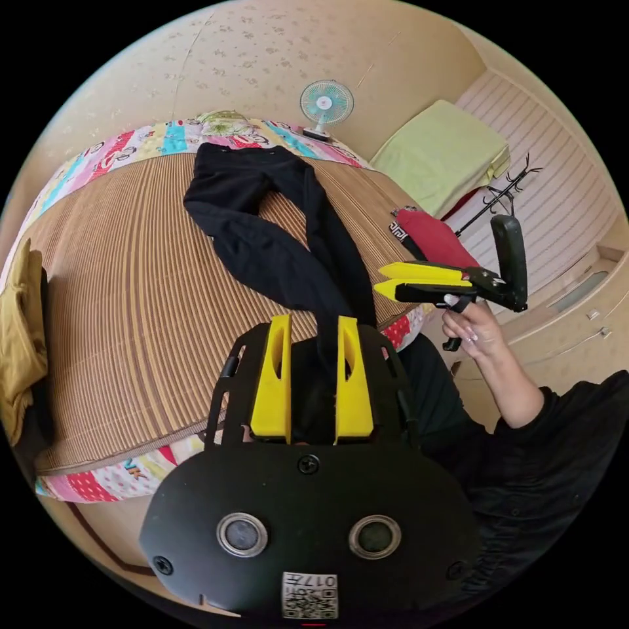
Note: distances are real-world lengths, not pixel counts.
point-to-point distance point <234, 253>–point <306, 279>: 13.4 centimeters
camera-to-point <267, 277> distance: 29.1 centimeters
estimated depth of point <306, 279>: 29.8 centimeters
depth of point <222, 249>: 28.2 centimeters
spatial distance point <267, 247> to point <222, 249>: 8.0 centimeters
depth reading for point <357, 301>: 35.4 centimeters
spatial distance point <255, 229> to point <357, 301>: 23.5 centimeters
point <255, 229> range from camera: 29.8 centimeters
